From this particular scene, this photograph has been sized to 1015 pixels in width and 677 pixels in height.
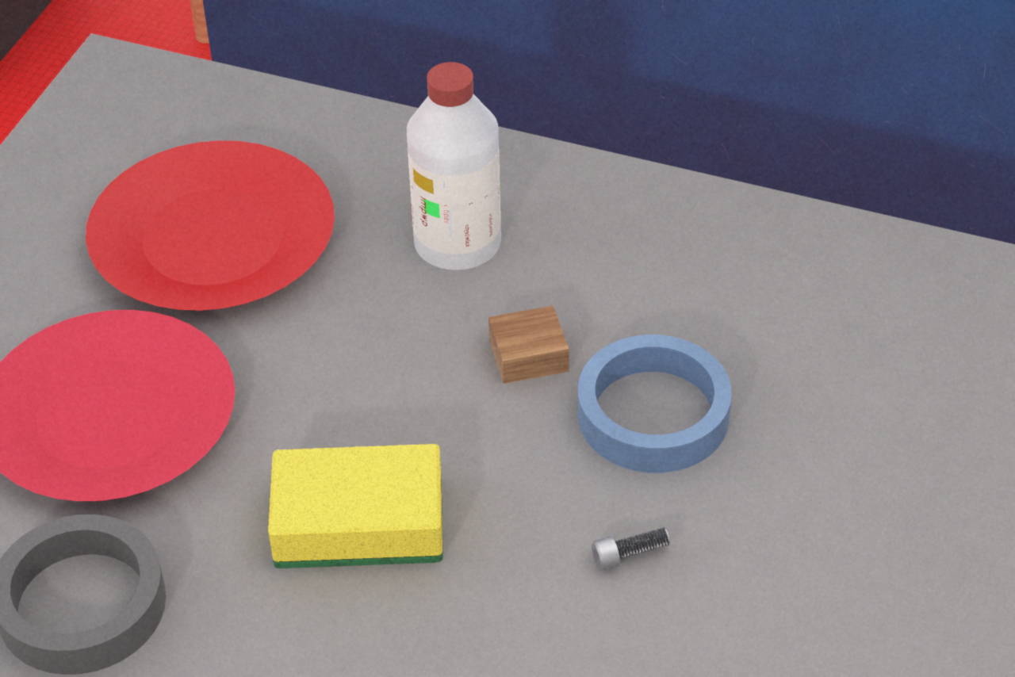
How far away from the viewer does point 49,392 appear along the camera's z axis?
4.431 feet

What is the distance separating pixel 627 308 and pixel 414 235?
159mm

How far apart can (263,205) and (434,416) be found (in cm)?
23.5

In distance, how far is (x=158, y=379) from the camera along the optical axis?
135.7 centimetres

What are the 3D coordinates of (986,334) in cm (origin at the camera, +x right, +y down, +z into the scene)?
(31.9, -0.3, 137.9)

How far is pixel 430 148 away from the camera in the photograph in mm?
1357

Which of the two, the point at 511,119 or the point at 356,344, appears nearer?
the point at 356,344

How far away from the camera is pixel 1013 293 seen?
4.608 feet

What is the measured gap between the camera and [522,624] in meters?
1.222

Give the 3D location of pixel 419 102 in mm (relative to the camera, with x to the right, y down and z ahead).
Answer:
(-77, -207, 1816)

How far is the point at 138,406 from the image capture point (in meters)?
1.341

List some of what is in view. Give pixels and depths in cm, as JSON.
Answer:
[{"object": "plate", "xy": [111, 404], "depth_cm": 134.2}, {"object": "bolt", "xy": [626, 547], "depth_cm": 124.3}]

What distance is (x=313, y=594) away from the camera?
4.065ft

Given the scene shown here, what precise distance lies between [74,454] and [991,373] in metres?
0.595

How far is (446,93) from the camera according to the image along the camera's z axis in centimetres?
133.6

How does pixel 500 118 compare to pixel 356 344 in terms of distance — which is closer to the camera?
pixel 356 344

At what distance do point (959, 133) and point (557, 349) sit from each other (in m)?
0.464

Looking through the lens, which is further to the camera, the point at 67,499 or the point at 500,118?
the point at 500,118
